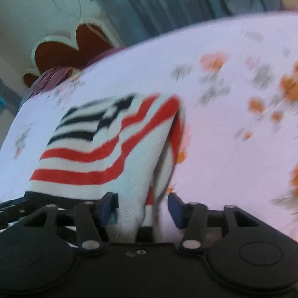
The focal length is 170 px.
Prompt: quick check: the bedsheet at [237, 160] or pixel [19, 272] closer to cam?
Response: pixel [19, 272]

Prompt: Report the depth value at the scalloped red headboard at [72, 53]. Report lengths in centimeters.
Response: 143.4 centimetres

Prompt: Who's closer to the camera, pixel [172, 73] or pixel [164, 231]?
Response: pixel [164, 231]

Prompt: What's the distance to pixel [37, 54] from the camera position? Report lengths in centimeters.
Response: 140.9 centimetres

